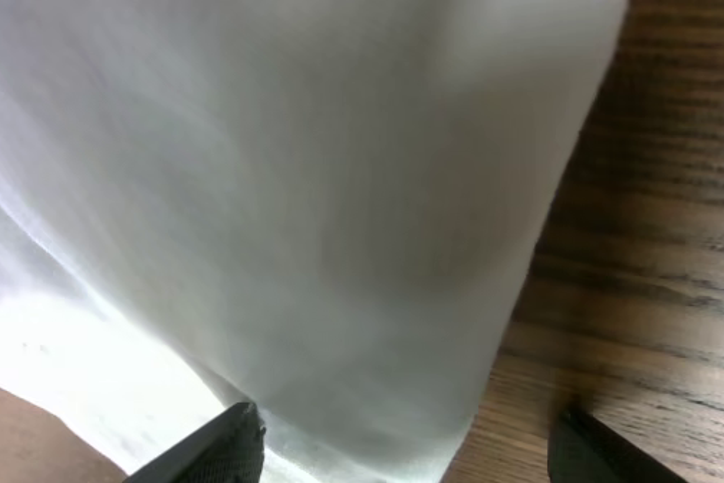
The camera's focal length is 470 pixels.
1. How far must the end effector travel sideways and vertically to aim directly at the white fabric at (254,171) (m)? No need to be exact.
Left by 0.03 meters, up by 0.05 meters.
